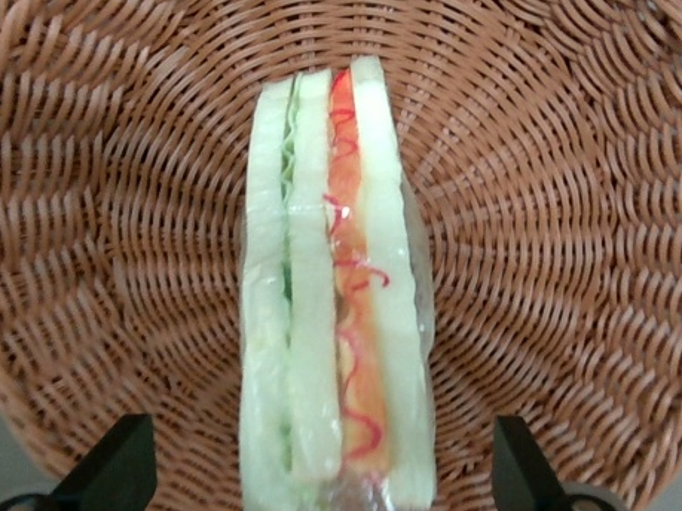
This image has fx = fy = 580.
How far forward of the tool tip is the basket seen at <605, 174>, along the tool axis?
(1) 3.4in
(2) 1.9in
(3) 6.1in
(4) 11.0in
1
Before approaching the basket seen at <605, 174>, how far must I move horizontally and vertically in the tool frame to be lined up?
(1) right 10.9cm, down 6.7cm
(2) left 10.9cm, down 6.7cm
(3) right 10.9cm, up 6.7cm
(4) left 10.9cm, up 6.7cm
3
